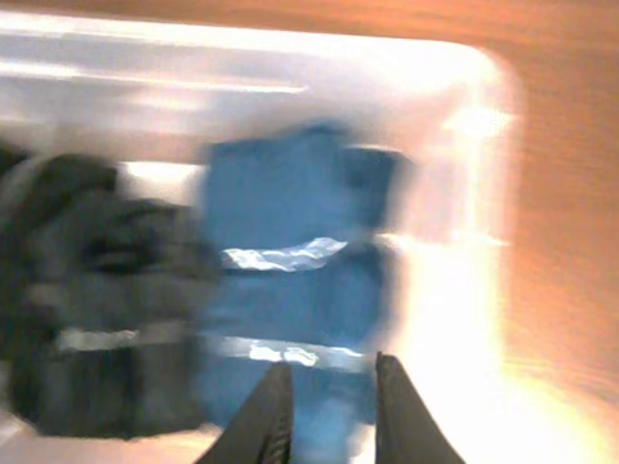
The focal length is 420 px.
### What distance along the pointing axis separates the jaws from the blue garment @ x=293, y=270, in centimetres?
14.5 cm

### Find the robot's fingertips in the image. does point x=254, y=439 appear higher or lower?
lower

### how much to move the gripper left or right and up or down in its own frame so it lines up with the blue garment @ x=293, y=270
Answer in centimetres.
left 1.4 cm, then down 5.4 cm

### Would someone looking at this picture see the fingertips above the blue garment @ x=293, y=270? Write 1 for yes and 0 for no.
0

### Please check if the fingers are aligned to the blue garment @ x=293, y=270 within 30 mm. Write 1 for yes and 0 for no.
0

